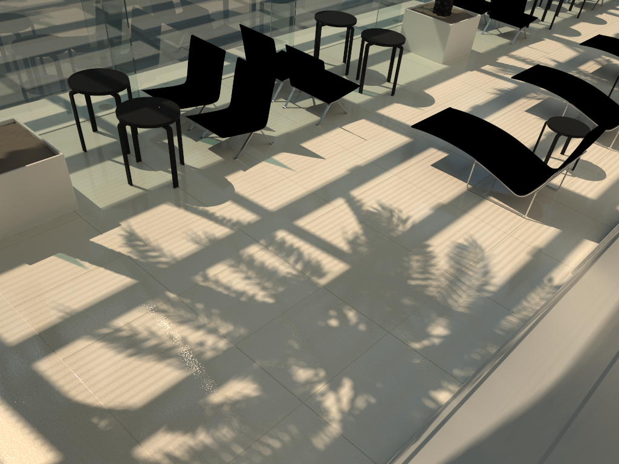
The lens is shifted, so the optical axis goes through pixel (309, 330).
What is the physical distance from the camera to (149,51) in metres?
7.12

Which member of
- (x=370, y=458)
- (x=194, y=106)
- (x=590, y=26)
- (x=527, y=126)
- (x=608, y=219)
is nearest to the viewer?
(x=370, y=458)

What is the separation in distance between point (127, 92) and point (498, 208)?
4.76m

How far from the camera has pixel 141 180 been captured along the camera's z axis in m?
6.16

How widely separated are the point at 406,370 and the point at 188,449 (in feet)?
6.29

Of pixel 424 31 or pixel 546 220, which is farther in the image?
pixel 424 31

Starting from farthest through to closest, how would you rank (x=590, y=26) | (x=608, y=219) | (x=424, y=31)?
(x=590, y=26), (x=424, y=31), (x=608, y=219)

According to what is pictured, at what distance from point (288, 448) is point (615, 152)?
22.6 ft

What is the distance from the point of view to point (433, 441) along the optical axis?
1294 millimetres

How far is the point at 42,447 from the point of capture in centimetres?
375

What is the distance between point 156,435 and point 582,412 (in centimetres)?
388

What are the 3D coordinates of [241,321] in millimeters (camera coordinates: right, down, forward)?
(-614, -80, 4757)

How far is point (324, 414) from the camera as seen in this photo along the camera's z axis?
13.6 feet

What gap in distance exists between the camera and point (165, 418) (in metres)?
4.00

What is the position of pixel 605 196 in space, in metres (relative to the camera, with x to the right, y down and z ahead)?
(3.82, -1.73, 6.81)

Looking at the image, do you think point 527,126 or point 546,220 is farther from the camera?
point 527,126

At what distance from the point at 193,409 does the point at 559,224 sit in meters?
4.82

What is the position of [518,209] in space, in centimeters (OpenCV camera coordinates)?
(254, -146, 641)

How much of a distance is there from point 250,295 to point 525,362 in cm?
420

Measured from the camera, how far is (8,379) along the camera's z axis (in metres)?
4.12

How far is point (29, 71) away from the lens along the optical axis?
617 centimetres

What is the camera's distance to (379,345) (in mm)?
4695
